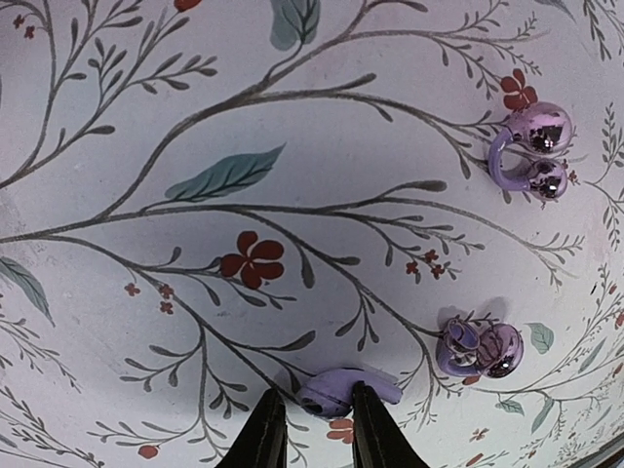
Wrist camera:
how far away is the spot at (549, 311) from the camera in this shot 10.4cm
how far away is the spot at (432, 171) from the camera in this shot 8.1cm
how far away is the spot at (45, 109) from the camera in this shot 6.1cm
